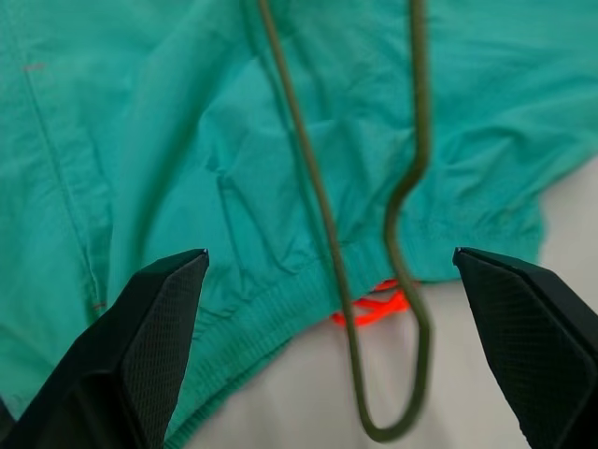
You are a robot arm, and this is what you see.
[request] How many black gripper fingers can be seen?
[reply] Two fingers.
[request] How much deeper does the surface at [140, 96] sit in the image than the surface at [180, 286], in metres? No need to be exact. Reply in plain English.
[reply] Around 0.09 metres, I think.
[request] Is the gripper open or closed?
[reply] The gripper is open, with a wide gap between its fingers.
[request] farther from camera: the surface at [580, 330] or the orange tag at pixel [374, 307]? Reply in plain English.
[reply] The orange tag at pixel [374, 307] is more distant.
[request] what is distance of the surface at [240, 238] to the camera
Give it in metres. No need to be exact. Reply in plain English.
[reply] Its depth is about 0.16 metres.
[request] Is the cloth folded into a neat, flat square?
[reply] No, it lies loose and wrinkled.
[request] Out of the surface at [505, 218] and the surface at [116, 267], which is closer in? Reply in plain English.
[reply] the surface at [116, 267]
